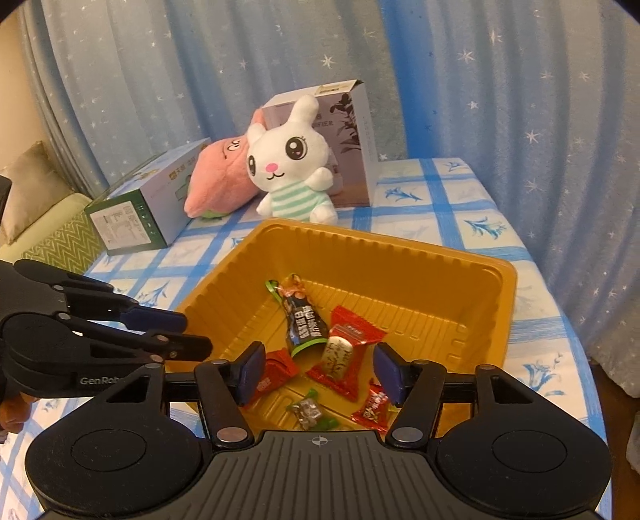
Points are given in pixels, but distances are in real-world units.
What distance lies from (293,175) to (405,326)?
0.729ft

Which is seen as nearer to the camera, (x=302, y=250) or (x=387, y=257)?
(x=387, y=257)

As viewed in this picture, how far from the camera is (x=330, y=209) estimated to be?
360 millimetres

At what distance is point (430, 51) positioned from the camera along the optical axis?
0.423 metres

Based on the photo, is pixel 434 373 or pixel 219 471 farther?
pixel 434 373

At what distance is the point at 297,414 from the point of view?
0.220 m

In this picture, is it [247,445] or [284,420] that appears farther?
[284,420]

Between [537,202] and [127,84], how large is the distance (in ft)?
4.001

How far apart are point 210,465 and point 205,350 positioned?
16.0 centimetres

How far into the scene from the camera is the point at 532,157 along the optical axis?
0.447 metres

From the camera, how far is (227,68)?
567 millimetres

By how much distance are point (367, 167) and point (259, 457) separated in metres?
0.431

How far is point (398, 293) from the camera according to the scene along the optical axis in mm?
284

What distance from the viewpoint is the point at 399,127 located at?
0.538 metres

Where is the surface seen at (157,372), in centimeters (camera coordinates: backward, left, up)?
(-8.0, 5.0, -3.0)

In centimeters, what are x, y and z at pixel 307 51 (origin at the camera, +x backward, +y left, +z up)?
(-45.6, 2.2, 43.2)

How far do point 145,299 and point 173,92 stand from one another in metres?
0.608

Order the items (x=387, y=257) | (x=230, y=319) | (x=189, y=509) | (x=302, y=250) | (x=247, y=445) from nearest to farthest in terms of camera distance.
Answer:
(x=189, y=509) → (x=247, y=445) → (x=387, y=257) → (x=230, y=319) → (x=302, y=250)

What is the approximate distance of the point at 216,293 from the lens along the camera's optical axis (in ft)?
0.956

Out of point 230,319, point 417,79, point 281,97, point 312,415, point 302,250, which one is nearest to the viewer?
point 312,415

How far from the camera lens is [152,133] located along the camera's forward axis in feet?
2.641

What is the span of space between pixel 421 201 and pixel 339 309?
0.876 feet

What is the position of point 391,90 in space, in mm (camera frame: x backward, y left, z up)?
(-489, -143, 362)
